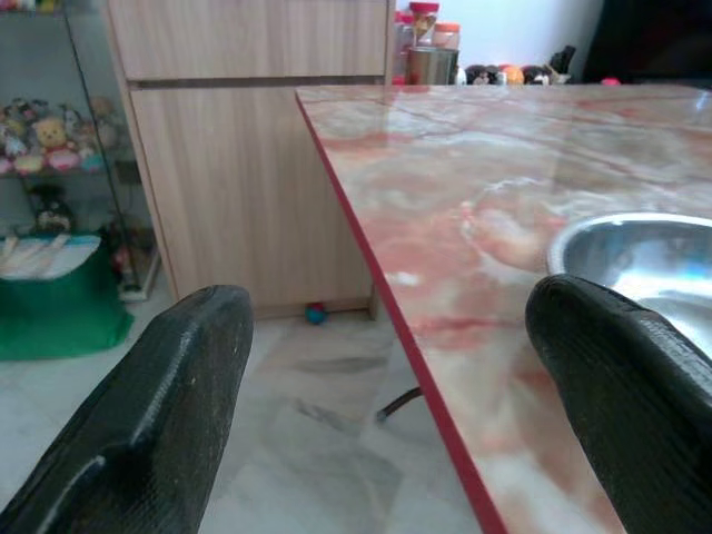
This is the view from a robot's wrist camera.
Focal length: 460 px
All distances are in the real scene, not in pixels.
dist point (217, 458) to point (514, 185)? -> About 413 millimeters, straight-line.
Point (224, 149) is how far from the camera? -> Maybe 1010 millimeters.
Need to know if point (150, 396) is further from the camera than point (514, 185). -> No
I need to know: is point (179, 254) over 1800 millimeters from the camera? -> No
What's the z-distance of point (217, 458) from the camera? -> Close to 82 millimeters.
i need the depth for point (355, 216) -> The camera is 369 millimeters from point (355, 216).
Quick one: depth of point (614, 328)? -> Roughly 74 millimeters.
Measure how far point (224, 149) and point (150, 396) are from each other. -> Somewhere around 1027 millimeters.
